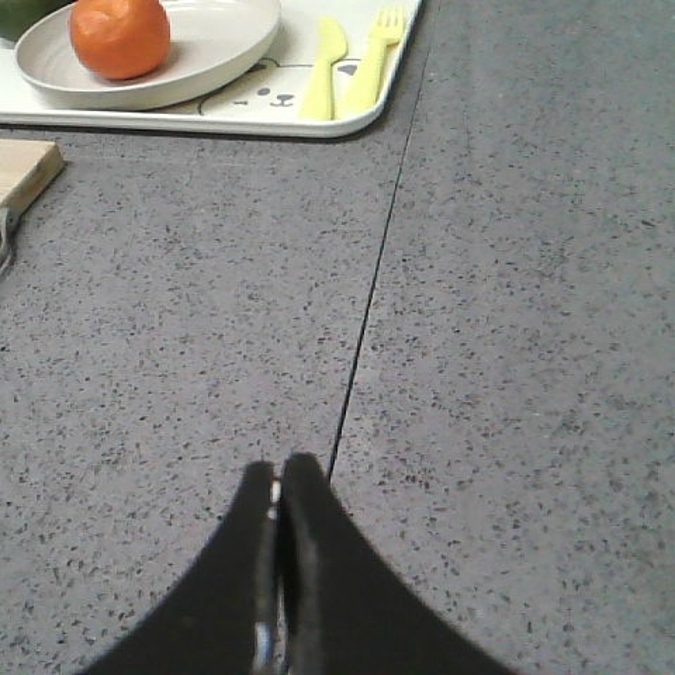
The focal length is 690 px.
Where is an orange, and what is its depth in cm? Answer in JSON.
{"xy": [120, 35], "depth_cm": 47.2}
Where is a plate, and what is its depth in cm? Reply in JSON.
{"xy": [220, 35], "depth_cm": 55.5}
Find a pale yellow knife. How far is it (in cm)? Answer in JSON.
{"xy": [317, 106], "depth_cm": 44.5}
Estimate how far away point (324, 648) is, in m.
0.064
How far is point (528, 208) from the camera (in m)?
0.357
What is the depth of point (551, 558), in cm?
22.6
